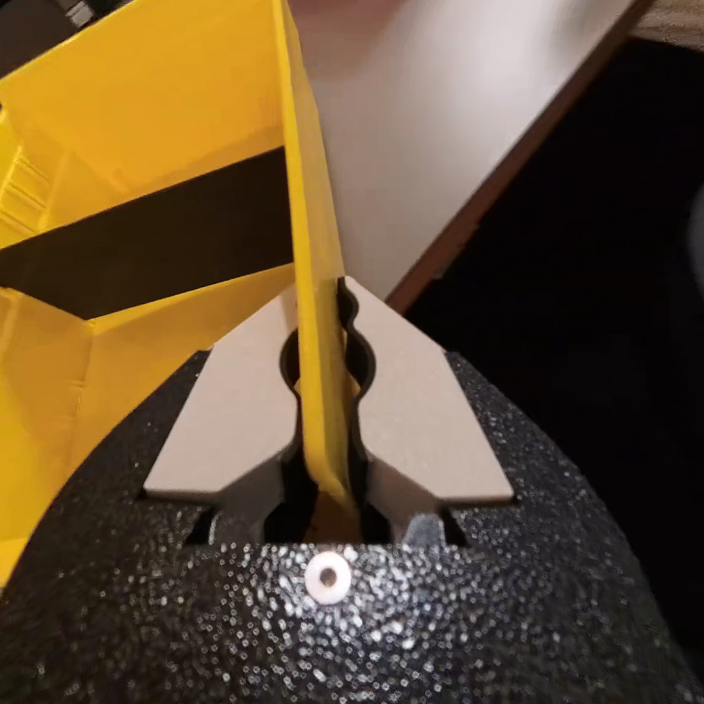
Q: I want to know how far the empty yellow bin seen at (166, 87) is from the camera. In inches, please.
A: 9.4 inches
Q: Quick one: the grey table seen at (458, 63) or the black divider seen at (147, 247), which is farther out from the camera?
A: the grey table
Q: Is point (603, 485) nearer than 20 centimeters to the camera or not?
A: no
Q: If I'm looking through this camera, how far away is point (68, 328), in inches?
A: 9.1 inches
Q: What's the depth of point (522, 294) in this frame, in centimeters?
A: 31.2 centimeters
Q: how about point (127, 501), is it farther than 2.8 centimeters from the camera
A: yes
